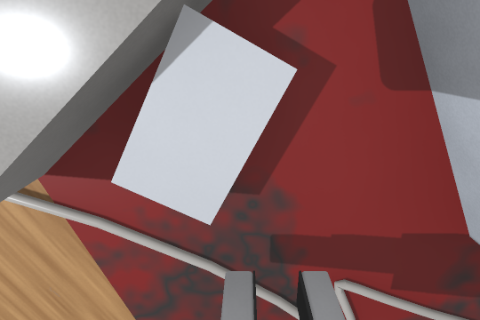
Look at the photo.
Q: Does the robot need to move its hand up or down, as its camera sees things, to point at the block at (201,117)?
A: up
Q: Does the robot need to move its hand up or down, as its camera sees things, to point at the block at (51,79)?
A: up
Q: Does the robot need to move its hand up or down, as its camera sees things, to point at point (246,220)?
A: up
Q: Does the robot need to move its hand up or down, as its camera sees things, to point at point (397,132)?
A: up
Q: Need to know: does aligning with point (53,259) require a leftward move of the jaws?
A: yes
Q: What's the distance to the block at (201,117) from the camera position, in mm? Roughly is fine. Leave out the unit.
A: 75
Q: How far should the hand move laterally to line up with point (246,220), in mm? Roughly is fine. Leave out the unit. Positive means right.
A: -9
Q: Based on this wrist cam shot, is the block at (51,79) left of where the TCP is now?
A: yes
